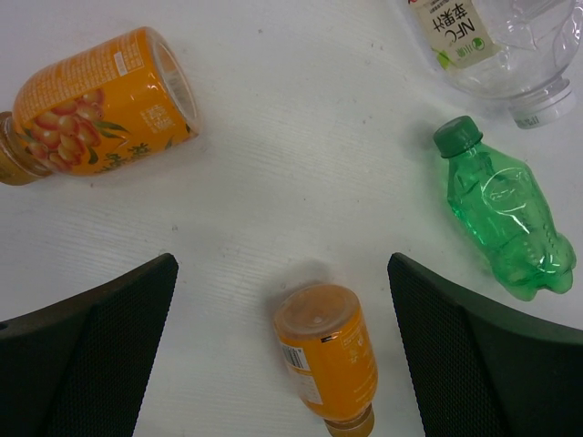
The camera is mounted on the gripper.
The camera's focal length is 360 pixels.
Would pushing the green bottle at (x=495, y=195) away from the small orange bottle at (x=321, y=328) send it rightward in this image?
yes

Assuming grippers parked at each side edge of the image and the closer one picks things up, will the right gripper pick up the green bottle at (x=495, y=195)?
yes

